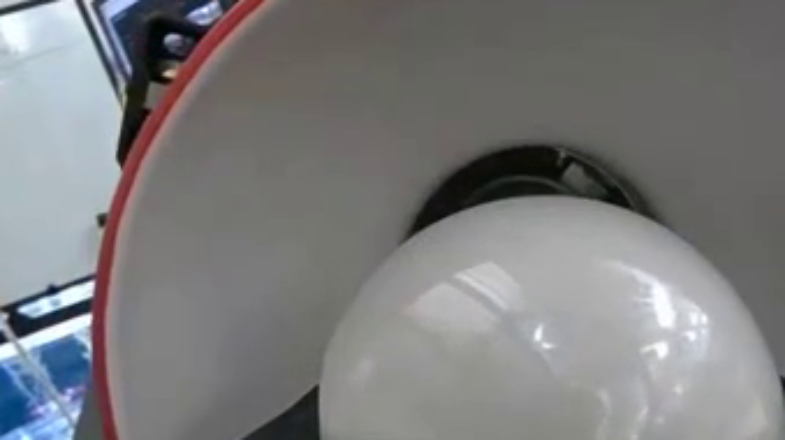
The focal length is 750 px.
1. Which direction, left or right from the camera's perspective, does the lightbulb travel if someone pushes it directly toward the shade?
left
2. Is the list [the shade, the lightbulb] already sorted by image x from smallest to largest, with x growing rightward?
yes
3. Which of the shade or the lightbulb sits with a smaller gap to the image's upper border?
the shade
